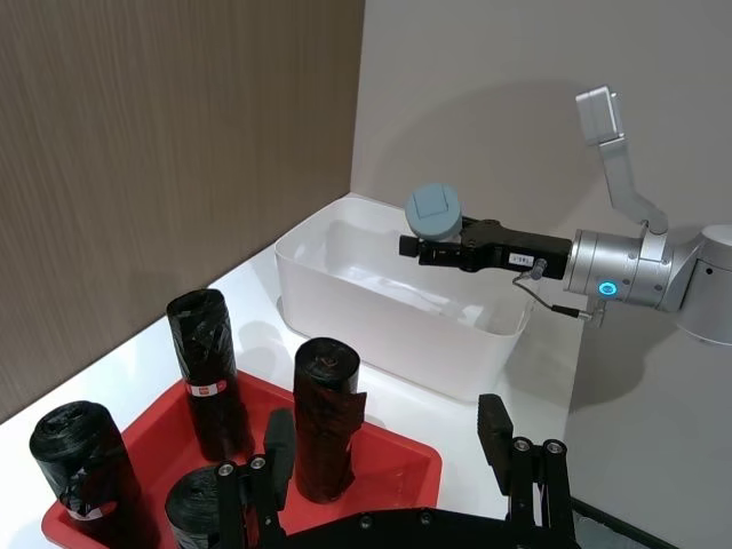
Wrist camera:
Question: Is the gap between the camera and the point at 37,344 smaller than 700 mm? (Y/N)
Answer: Y.

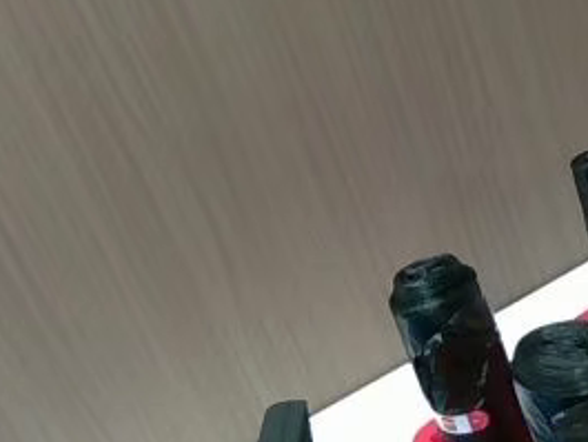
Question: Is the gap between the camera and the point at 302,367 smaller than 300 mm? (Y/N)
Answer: N.

